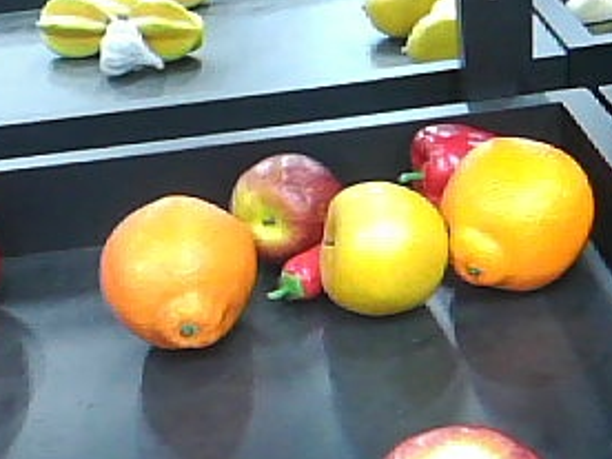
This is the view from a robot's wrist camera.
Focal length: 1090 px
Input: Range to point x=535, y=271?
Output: Maybe 636 millimetres.
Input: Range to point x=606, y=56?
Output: Maybe 897 millimetres.
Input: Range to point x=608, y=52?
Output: Maybe 894 millimetres.
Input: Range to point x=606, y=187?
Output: Maybe 670 millimetres.
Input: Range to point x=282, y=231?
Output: Maybe 704 millimetres.
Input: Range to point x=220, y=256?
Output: Maybe 634 millimetres.
